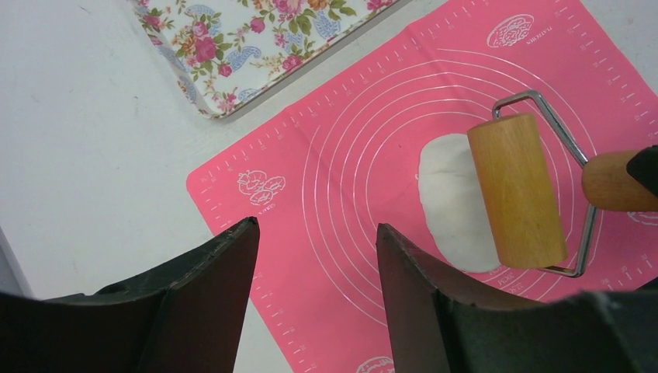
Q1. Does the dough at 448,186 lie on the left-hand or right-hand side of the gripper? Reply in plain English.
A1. I'd say right.

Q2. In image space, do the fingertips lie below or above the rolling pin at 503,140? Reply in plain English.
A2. In the camera image, the fingertips are below the rolling pin at 503,140.

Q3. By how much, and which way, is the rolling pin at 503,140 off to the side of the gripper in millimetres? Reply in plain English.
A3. Roughly 108 millimeters to the right for the rolling pin at 503,140.

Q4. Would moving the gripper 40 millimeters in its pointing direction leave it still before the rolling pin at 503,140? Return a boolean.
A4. true

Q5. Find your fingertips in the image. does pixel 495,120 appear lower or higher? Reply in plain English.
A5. Pixel 495,120 is higher in the image.

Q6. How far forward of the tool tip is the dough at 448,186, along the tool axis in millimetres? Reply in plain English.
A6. 114 millimeters or so.

